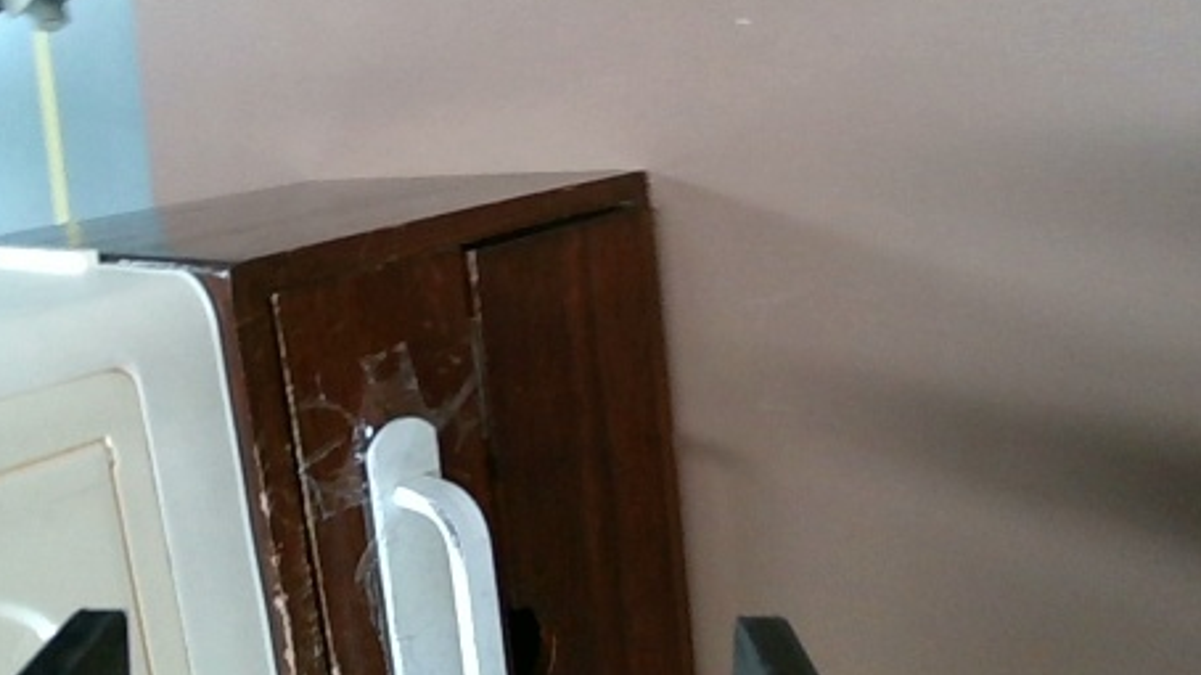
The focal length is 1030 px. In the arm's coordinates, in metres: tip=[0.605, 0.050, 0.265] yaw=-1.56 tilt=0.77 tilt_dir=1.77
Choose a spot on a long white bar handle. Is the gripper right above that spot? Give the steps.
Long white bar handle: at (429, 525)
Where the gripper would land: (1005, 233)
Error right in the picture ≈ -0.125 m
Error up in the picture ≈ -0.095 m
Picture right, in the arm's axes = (cos(yaw), sin(yaw)) = (cos(-1.56), sin(-1.56)) = (0.011, -1.000)
Picture up, in the arm's axes = (-sin(yaw), cos(yaw)) = (1.000, 0.011)
Move = error right * picture right + error up * picture up = -0.125 * (0.011, -1.000) + (-0.095) * (1.000, 0.011) = (-0.096, 0.124) m
New position = tip + move = (0.605, 0.050) + (-0.096, 0.124) = (0.509, 0.174) m
Distance to move = sqrt((-0.096)^2 + 0.124^2) = 0.157 m
Lined up (within 0.02 m)? 0.157 >= 0.02, so no
